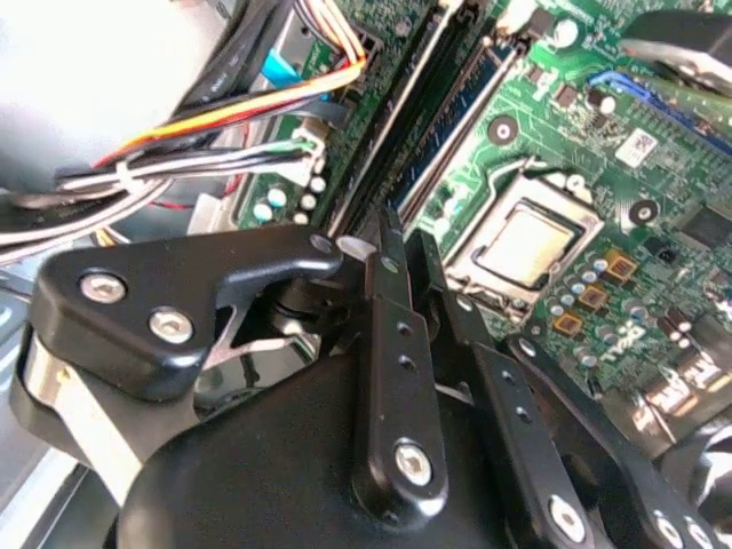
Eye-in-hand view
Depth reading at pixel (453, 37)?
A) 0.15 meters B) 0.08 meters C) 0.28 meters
A
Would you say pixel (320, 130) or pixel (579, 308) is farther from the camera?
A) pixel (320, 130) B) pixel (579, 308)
B
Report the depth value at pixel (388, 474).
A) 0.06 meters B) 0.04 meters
A
